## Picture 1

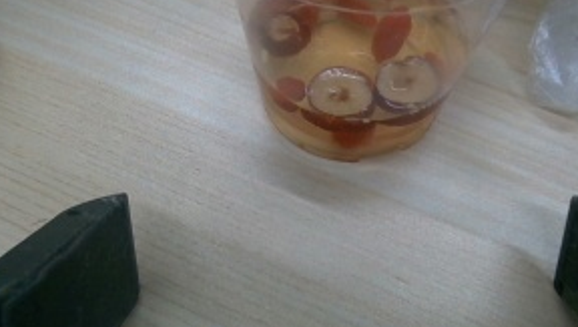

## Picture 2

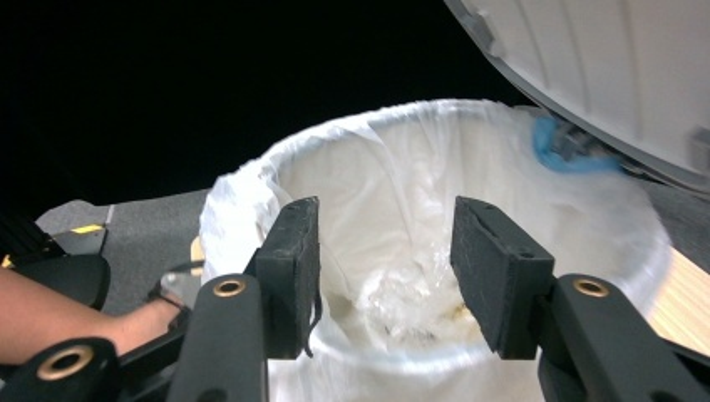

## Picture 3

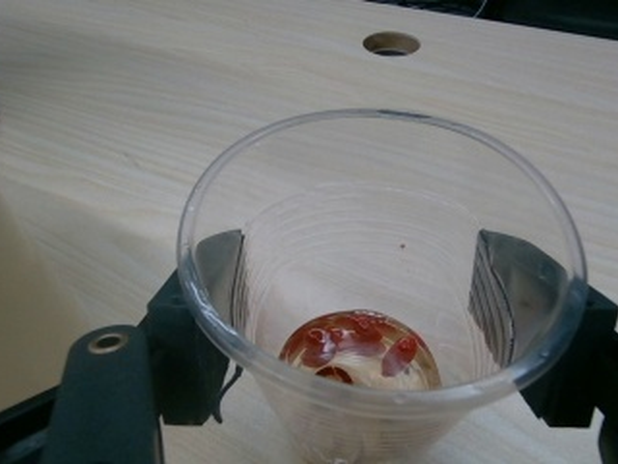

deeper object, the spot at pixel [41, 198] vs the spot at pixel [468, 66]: spot at pixel [468, 66]
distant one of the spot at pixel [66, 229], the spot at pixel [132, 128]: spot at pixel [132, 128]
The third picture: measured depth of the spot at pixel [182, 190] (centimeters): 24
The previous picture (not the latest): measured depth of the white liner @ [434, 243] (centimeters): 35
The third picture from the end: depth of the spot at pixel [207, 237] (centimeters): 10
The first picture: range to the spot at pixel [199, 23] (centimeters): 13
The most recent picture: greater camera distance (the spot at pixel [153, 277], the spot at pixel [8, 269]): spot at pixel [153, 277]
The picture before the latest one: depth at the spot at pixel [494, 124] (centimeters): 26
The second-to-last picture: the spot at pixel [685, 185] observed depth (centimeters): 16
